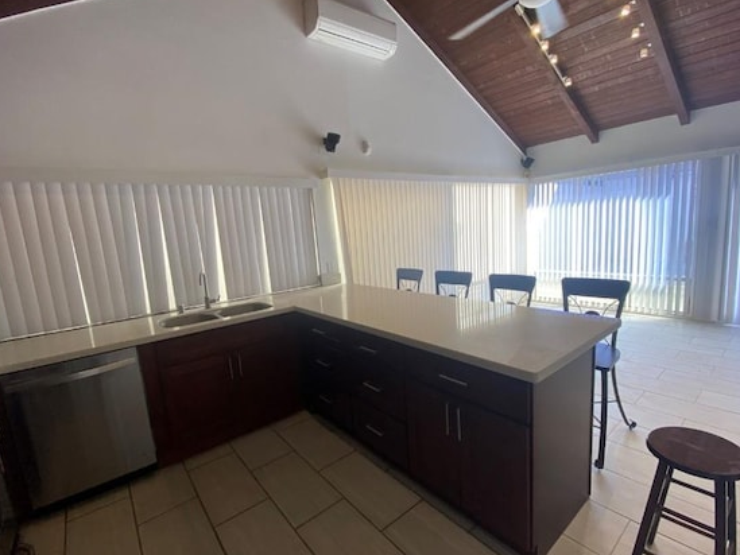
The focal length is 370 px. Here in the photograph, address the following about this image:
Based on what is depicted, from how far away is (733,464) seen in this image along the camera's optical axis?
118 centimetres

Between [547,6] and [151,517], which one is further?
[547,6]

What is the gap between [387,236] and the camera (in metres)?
4.15

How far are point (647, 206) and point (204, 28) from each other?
17.8 ft

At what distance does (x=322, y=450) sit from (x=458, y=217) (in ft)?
11.9

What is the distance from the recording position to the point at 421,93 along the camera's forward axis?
4391 millimetres

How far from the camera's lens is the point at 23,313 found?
7.44 feet

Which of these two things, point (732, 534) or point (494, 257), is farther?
point (494, 257)

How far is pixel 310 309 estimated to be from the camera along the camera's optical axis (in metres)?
2.51

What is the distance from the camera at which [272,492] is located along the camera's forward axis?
198 cm

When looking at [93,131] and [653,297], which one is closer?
[93,131]

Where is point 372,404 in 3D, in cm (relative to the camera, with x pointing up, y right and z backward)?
(-75, 2, -212)

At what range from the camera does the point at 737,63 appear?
372cm

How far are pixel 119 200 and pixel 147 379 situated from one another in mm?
1287

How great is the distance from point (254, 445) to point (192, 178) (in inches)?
78.7

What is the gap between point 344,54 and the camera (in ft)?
12.0

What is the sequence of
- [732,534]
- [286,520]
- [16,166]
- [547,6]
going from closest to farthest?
[732,534] → [286,520] → [16,166] → [547,6]

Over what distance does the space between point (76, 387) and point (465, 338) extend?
199 cm

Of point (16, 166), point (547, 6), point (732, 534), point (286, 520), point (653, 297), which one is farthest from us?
point (653, 297)

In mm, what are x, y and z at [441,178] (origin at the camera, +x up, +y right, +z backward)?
(1228, 896, -4592)

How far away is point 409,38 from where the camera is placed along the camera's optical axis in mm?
4245

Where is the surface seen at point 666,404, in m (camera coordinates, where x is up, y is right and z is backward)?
(-0.92, 2.15, -2.61)

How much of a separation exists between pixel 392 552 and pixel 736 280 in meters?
5.11
